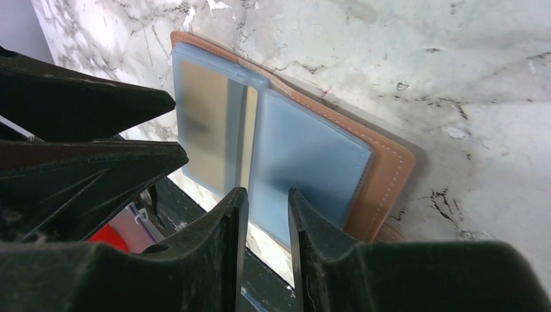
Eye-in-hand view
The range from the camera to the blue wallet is sixteen centimetres.
